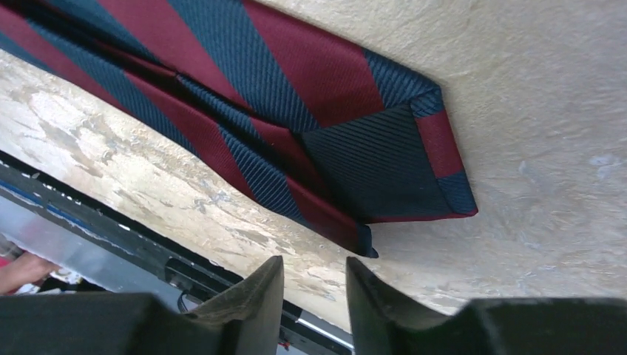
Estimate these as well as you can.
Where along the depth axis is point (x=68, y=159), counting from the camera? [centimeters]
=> ~21.1 centimeters
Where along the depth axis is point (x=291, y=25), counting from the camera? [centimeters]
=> ~7.7 centimeters
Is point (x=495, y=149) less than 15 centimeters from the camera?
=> yes
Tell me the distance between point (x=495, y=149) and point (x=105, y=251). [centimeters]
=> ~42.2 centimeters
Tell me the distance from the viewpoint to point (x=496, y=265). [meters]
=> ~0.125 meters
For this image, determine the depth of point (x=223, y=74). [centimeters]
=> ~9.4 centimeters
